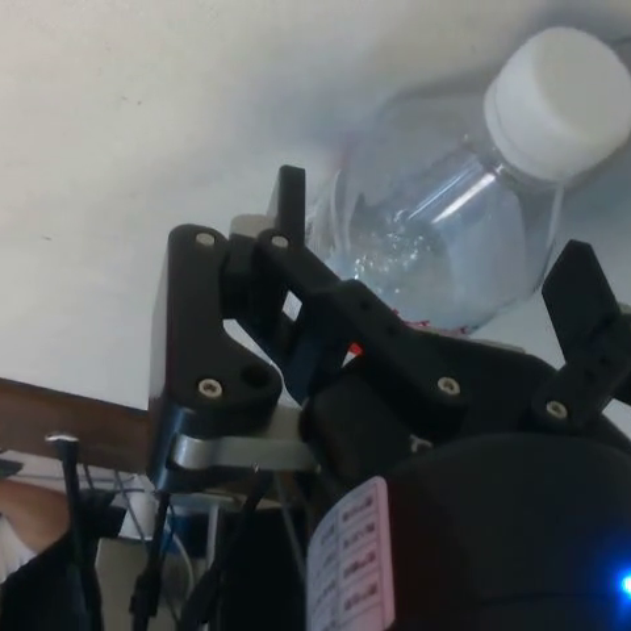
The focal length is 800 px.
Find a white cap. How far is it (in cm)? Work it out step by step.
Location: (560, 105)
Edge pixels: (515, 52), (604, 158)
Size in pixels = √((604 - 515)² + (158 - 52)²) = 138 px
Real size ≈ 3.1 cm
Distance = focal length · real size / size in pixels = 800 · 3.1 / 138 = 18.0 cm
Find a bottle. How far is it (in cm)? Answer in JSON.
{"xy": [437, 213], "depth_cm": 21.4}
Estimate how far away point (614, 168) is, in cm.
26.3
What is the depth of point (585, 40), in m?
0.180
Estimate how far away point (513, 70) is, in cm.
17.9
